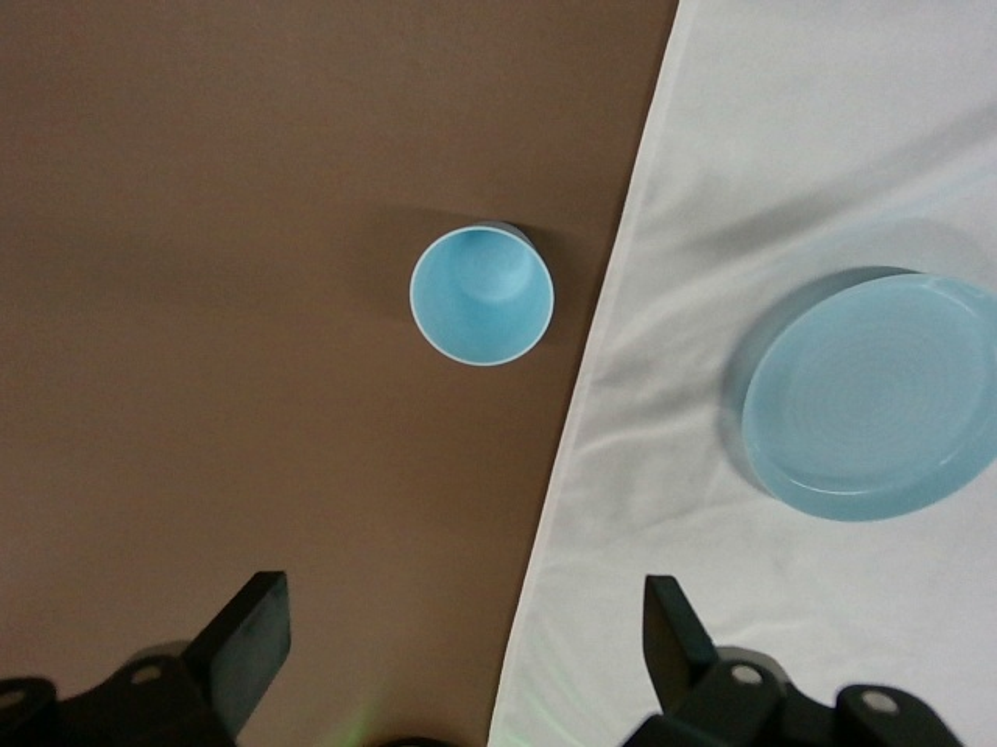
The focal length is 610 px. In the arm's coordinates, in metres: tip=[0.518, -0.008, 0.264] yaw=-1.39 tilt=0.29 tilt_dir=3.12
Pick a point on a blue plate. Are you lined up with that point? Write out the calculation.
Blue plate: pixel (871, 397)
Where the gripper would land: (505, 353)
Offset right in the picture ≈ 0.254 m
Offset up in the picture ≈ -0.053 m
Picture right, in the arm's axes = (cos(yaw), sin(yaw)) = (cos(-1.39), sin(-1.39)) = (0.180, -0.984)
Picture up, in the arm's axes = (-sin(yaw), cos(yaw)) = (0.984, 0.180)
Move = offset right · picture right + offset up · picture up = 0.254 · (0.180, -0.984) + (-0.053) · (0.984, 0.180) = (-0.006, -0.259) m
Goal = tip + move = (0.518, -0.008) + (-0.006, -0.259) = (0.512, -0.267) m
Length of the move = √((-0.006)² + (-0.259)²) = 0.259 m
Lined up (within 0.02 m)? 0.259 ≥ 0.02, so no
